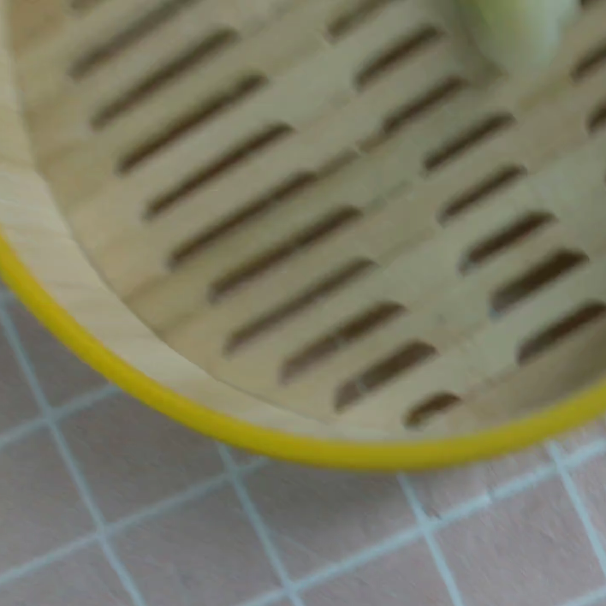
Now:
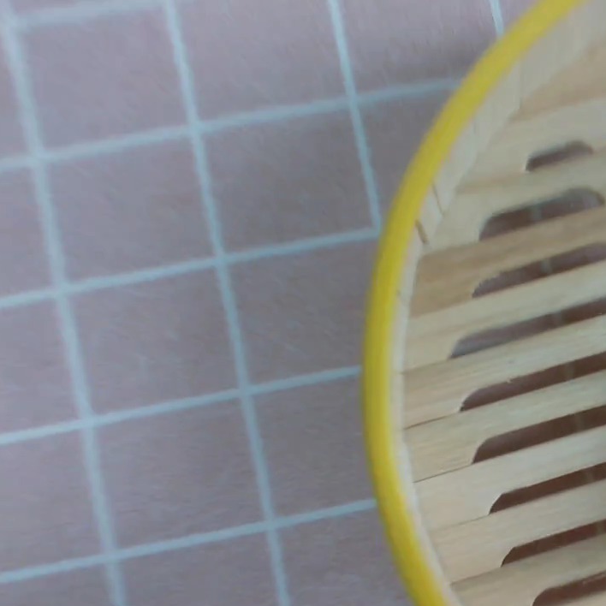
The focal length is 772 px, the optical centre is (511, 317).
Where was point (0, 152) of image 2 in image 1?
out of view
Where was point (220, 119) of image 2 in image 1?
out of view
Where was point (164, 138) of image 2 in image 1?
out of view
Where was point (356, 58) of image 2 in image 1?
out of view
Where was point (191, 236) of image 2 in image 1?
out of view
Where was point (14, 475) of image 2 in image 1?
out of view
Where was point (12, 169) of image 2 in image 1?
out of view
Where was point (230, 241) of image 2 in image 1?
out of view
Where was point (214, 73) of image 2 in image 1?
out of view
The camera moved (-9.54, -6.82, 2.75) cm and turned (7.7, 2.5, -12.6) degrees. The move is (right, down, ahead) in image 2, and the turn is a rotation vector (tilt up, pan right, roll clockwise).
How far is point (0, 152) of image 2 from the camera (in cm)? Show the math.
Match in image 1: out of view, so can't triangulate
Depth ≈ 22.1 cm
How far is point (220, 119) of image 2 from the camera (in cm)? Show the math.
Match in image 1: out of view, so can't triangulate
Depth ≈ 22.4 cm
